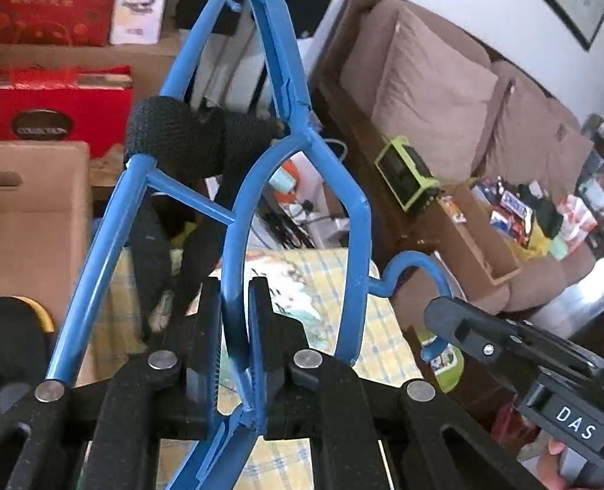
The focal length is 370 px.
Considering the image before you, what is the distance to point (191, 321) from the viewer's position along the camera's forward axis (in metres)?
0.096

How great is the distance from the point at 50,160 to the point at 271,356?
373mm

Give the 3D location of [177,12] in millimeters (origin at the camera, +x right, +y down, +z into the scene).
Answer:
(-248, -487, 624)

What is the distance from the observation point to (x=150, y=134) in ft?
0.358

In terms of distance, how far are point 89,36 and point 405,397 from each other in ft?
2.285

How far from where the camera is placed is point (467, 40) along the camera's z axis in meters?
1.080

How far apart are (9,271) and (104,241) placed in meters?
0.337

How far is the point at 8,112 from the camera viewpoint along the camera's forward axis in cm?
42.6

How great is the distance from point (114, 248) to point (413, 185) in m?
0.689

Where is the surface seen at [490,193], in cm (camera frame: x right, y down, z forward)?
(67.1, -15.5, 115.8)

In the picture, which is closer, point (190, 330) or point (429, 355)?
point (190, 330)

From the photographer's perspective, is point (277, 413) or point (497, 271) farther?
point (497, 271)

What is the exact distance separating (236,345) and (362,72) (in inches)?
42.25

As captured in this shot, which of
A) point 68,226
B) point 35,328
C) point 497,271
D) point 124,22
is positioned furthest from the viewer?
point 497,271

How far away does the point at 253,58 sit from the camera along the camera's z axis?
102.8 cm

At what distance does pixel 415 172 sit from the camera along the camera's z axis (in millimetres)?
715

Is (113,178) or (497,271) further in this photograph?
(497,271)

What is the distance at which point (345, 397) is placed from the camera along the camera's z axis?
0.073 m

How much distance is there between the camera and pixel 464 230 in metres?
1.104

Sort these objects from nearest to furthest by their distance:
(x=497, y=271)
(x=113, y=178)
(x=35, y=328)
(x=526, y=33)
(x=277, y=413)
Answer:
(x=277, y=413) → (x=35, y=328) → (x=113, y=178) → (x=497, y=271) → (x=526, y=33)

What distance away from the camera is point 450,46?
1000mm

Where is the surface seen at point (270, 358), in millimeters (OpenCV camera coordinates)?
(-7, 27, 83)

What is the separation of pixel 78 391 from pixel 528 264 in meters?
1.470
